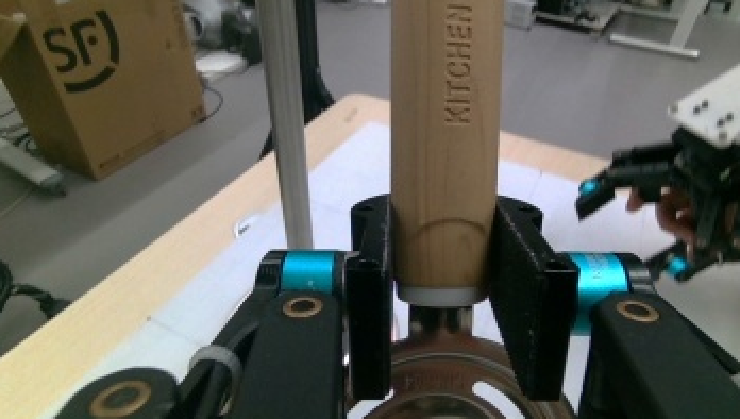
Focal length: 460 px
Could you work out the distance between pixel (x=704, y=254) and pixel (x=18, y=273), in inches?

58.5 in

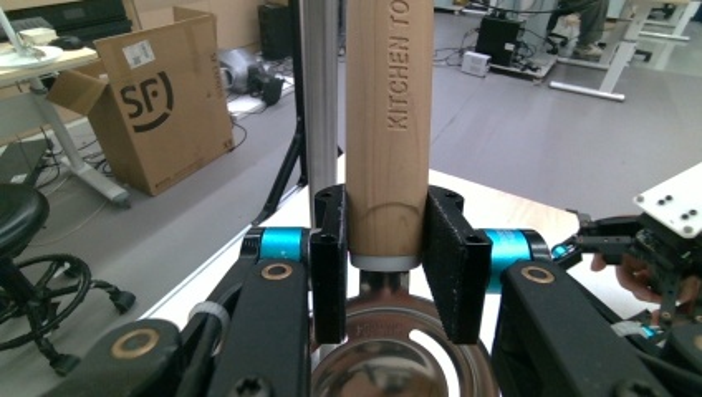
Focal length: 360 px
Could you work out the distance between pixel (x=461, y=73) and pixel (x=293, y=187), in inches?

78.2 in

